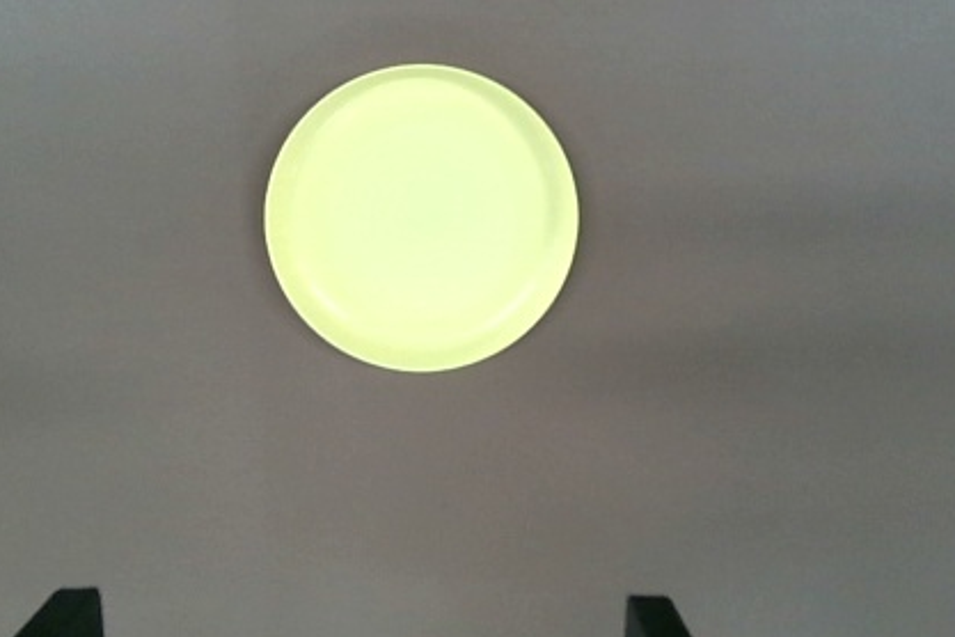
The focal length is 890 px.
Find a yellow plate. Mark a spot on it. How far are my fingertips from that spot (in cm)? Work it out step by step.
Where the fingertips would meet: pixel (373, 617), depth ≈ 16.4 cm
Yellow plate: pixel (422, 200), depth ≈ 53.7 cm
Ahead = object depth − fingertip depth = 53.7 − 16.4 = 37.3 cm
Right of the fingertips ≈ 0.5 cm
Down from the fingertips ≈ -11.7 cm
Total distance = √(ahead² + right² + down²) = √(37.3² + 0.5² + (-11.7)²) = 39.1 cm
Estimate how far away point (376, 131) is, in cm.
52.4
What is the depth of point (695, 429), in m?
0.582
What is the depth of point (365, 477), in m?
0.588
